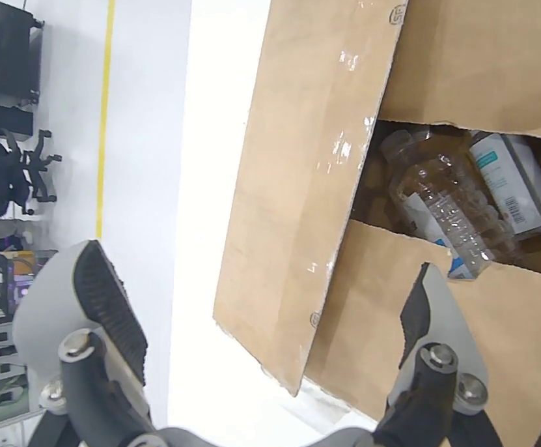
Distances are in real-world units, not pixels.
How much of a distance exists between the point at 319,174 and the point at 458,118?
0.092 m

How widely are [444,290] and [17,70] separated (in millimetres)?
3768

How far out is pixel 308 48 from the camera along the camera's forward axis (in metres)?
0.213

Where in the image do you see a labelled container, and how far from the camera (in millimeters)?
[519,184], 245 millimeters

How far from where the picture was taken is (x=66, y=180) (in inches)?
96.58

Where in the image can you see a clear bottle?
[441, 202]

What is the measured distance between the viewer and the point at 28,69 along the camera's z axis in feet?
9.215

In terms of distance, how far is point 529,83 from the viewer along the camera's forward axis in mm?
169

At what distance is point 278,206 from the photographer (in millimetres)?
226

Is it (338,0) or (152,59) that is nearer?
(338,0)

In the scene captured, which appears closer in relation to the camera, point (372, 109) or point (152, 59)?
point (372, 109)

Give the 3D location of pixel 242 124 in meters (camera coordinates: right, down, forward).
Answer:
(-0.042, -0.147, 0.475)

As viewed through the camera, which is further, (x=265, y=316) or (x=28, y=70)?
(x=28, y=70)

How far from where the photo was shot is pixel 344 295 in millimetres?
202

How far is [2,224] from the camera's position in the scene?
9.166 feet

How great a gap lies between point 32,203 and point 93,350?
3.680m

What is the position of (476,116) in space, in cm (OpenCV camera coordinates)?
(12.4, -6.5, 19.0)

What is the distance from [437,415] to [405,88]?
0.202m

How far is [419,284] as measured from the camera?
4.24 inches
